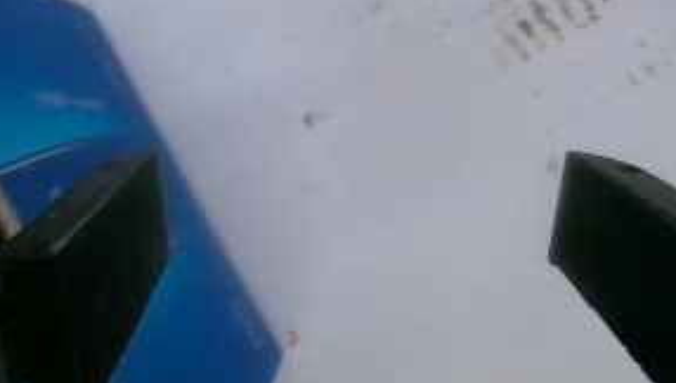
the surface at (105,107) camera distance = 24.9 centimeters
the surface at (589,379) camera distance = 31.9 centimeters
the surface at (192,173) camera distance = 30.8 centimeters
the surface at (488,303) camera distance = 31.3 centimeters
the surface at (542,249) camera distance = 30.7 centimeters
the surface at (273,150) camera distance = 30.5 centimeters
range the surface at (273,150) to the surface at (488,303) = 15.7 centimeters
